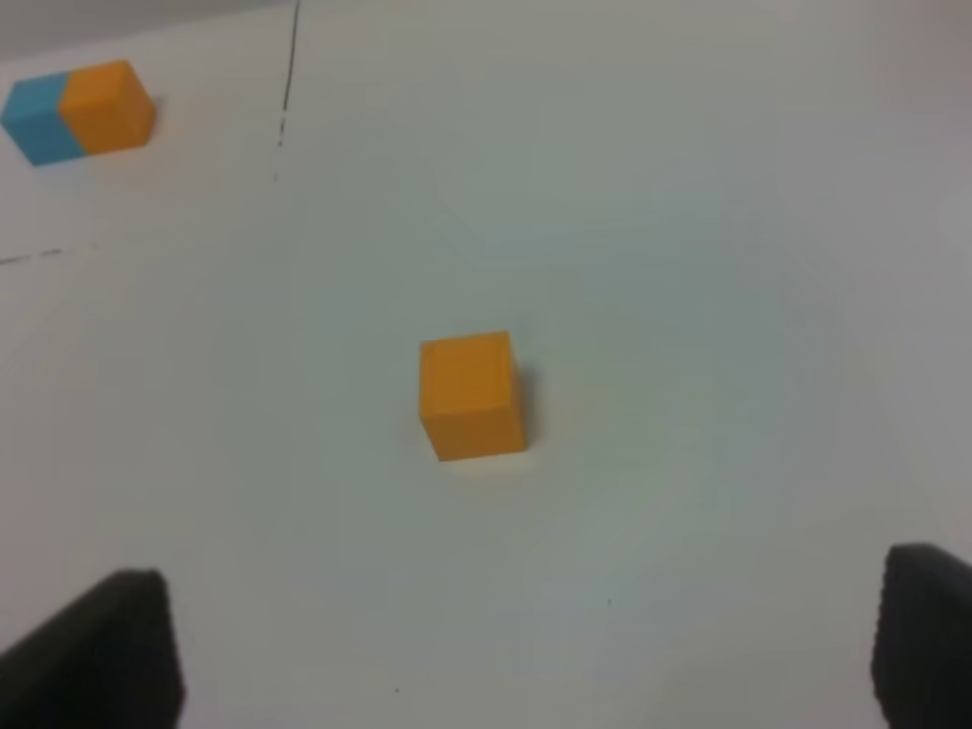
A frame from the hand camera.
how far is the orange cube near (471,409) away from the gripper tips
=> 0.210 m.
